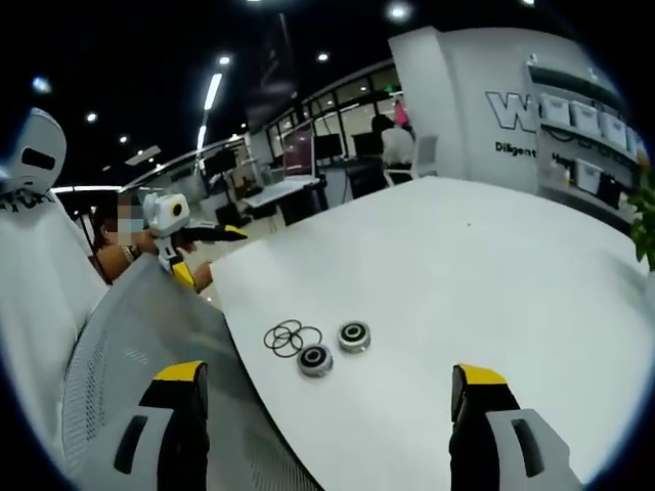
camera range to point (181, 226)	31 centimetres
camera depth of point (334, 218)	69 centimetres
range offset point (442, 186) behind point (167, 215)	57 centimetres
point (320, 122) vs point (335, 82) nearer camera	Point (335, 82)
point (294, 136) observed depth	82 centimetres
